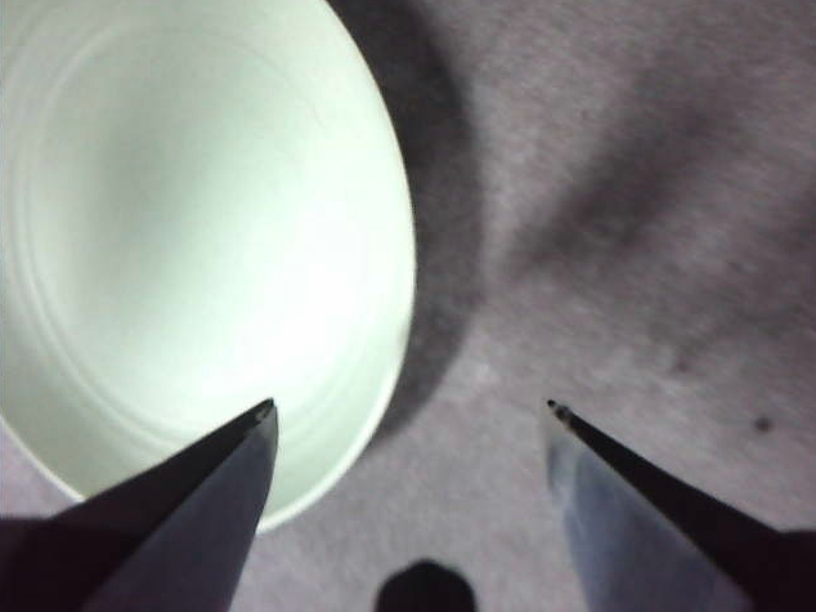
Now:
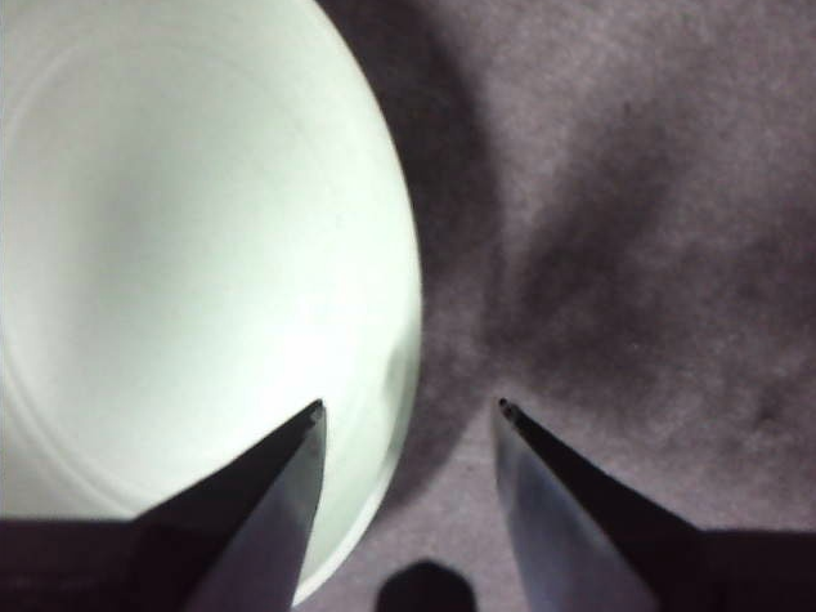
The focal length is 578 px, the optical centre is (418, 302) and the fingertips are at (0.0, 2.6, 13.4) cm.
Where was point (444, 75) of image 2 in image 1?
[438, 75]
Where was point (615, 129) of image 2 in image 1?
[574, 131]
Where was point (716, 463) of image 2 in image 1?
[641, 403]
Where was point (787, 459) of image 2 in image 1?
[696, 402]
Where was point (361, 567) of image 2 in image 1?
[354, 485]
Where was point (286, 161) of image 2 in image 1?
[301, 140]
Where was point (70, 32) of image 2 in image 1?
[110, 13]
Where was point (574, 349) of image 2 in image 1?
[536, 310]
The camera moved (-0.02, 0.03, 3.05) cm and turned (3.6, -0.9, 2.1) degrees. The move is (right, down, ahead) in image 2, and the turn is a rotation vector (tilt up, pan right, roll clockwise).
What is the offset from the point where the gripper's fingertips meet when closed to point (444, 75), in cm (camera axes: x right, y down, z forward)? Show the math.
Match in image 1: (438, 75)
Lens distortion: small
Corrected for the turn = (438, 75) rotated by (-3.6, 0.9, -2.1) degrees = (439, 115)
Parallax in y = 115 − 75 = 40 px
Pixels from centre = 115 − 302 = -187 px
Depth = (focal length × move down − pixels from centre × move ahead) / parallax = (578 × 0.03 − (-187) × 3.05) / 40 = (17.34 − (-570.35)) / 40 = 587.69 / 40 = 14.7 cm
Right of the camera = (x − centre x) × depth / focal length = (444 − 418) × 14.7 / 578 = 0.7 cm
Down from the camera = (y − centre y) × depth / focal length = (75 − 302) × 14.7 / 578 = -5.8 cm
Offset = (right, down, depth) − fingertips = (0.7, -5.8, 14.7) − (0.0, 2.6, 13.4) = (0.7, -8.4, 1.3) cm
Between the fingers? no
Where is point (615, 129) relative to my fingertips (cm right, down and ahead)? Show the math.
Match in image 1: (574, 131)
Lens distortion: small
Corrected for the turn = (574, 131) rotated by (-3.6, 0.9, -2.1) degrees = (575, 164)
Parallax in x = 575 − 615 = -40 px
Pixels from centre = 575 − 418 = 157 px
Depth = (focal length × move right − pixels from centre × move ahead) / parallax = (578 × (-0.02) − 157 × 3.05) / (-40) = (-11.56 − 478.85) / (-40) = -490.41 / (-40) = 12.3 cm
Right of the camera = (x − centre x) × depth / focal length = (615 − 418) × 12.3 / 578 = 4.2 cm
Down from the camera = (y − centre y) × depth / focal length = (129 − 302) × 12.3 / 578 = -3.7 cm
Offset = (right, down, depth) − fingertips = (4.2, -3.7, 12.3) − (0.0, 2.6, 13.4) = (4.2, -6.3, -1.1) cm
Between the fingers? no
